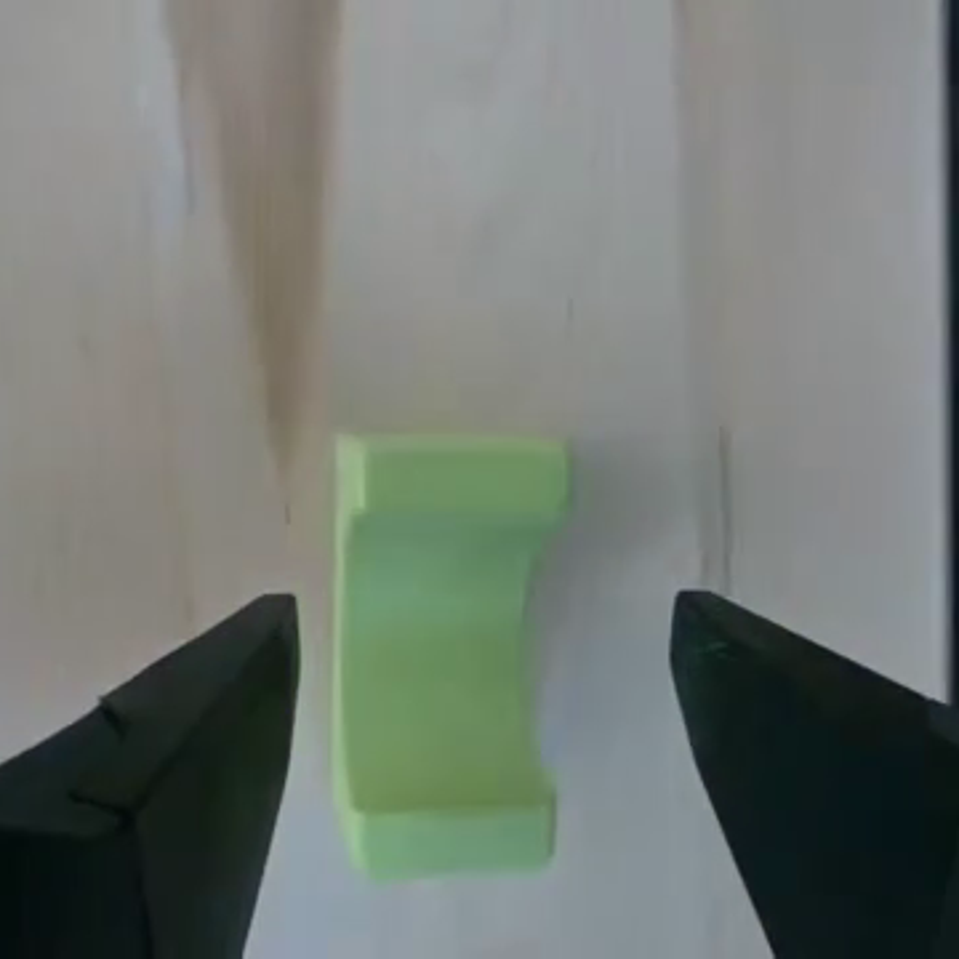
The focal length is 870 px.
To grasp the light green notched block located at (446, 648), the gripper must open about 3.1 cm.
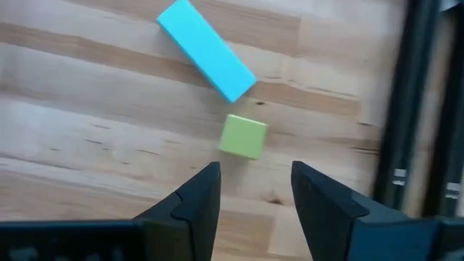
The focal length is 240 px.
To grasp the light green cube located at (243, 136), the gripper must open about 3.3 cm.
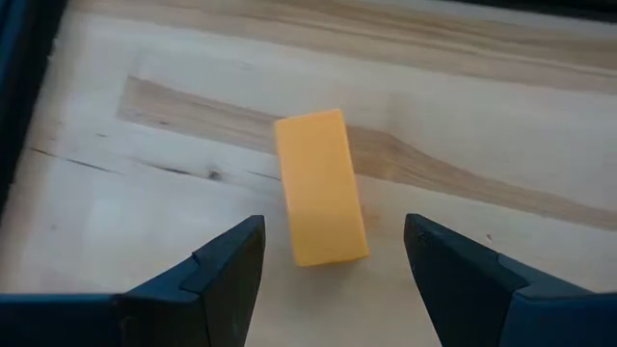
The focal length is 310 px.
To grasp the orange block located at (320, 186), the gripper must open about 2.9 cm.
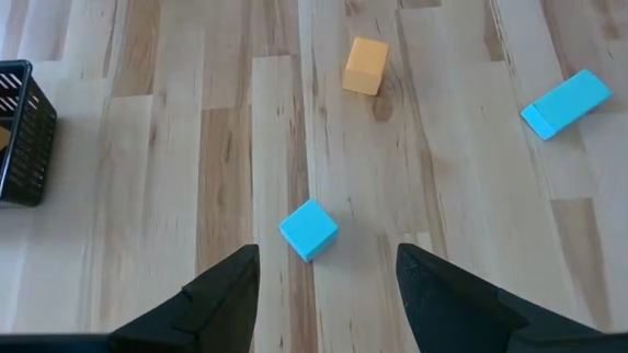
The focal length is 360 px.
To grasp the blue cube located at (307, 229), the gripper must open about 3.3 cm.
